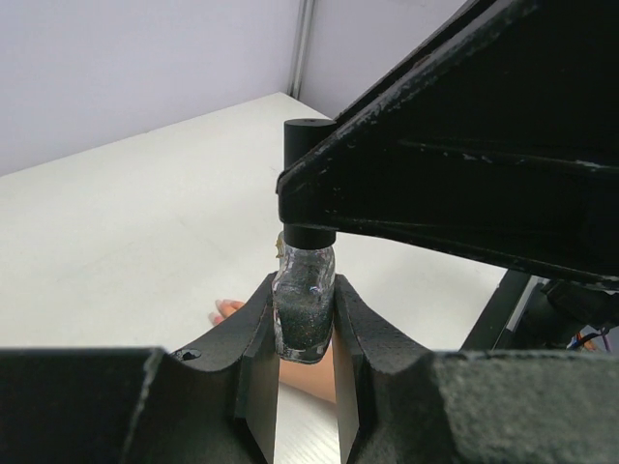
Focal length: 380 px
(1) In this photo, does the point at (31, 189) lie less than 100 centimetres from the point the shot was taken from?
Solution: Yes.
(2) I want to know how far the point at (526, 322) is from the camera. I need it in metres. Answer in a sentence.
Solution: The camera sees the point at (526, 322) at a depth of 0.565 metres.
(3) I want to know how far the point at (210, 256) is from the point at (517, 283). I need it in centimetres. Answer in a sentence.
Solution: The distance separating the point at (210, 256) and the point at (517, 283) is roughly 50.8 centimetres.
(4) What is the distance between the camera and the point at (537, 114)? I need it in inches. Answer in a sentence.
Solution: In this image, the depth of the point at (537, 114) is roughly 3.0 inches.
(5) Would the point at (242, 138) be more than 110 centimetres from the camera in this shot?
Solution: No.
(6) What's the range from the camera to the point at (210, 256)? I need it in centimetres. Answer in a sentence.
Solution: The point at (210, 256) is at a depth of 55.9 centimetres.
